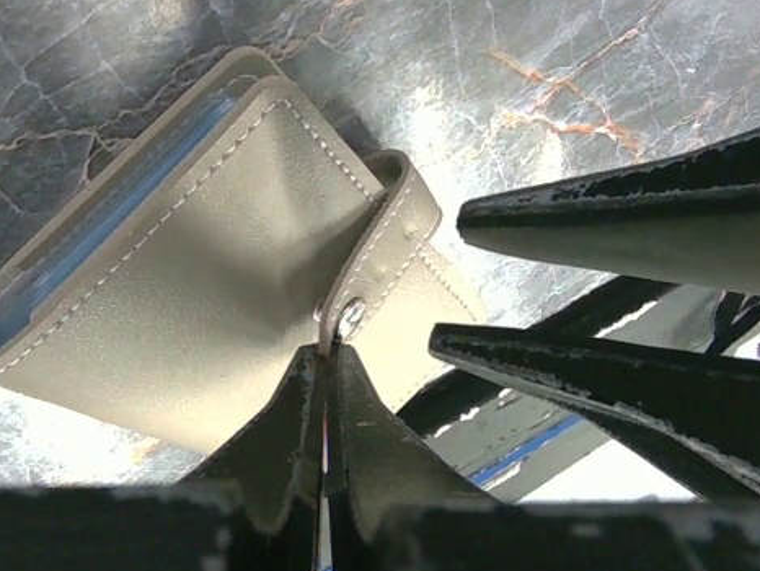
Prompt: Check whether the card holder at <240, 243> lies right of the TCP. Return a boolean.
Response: False

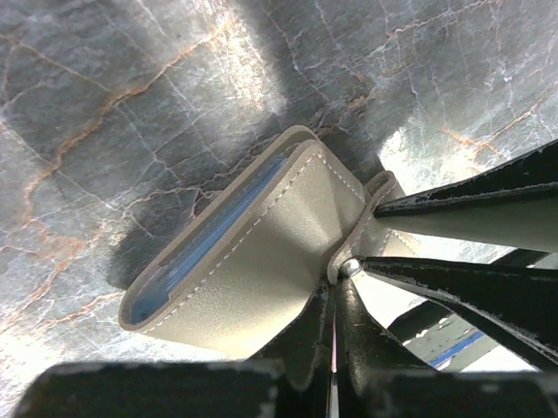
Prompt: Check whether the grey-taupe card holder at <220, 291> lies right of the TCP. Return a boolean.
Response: False

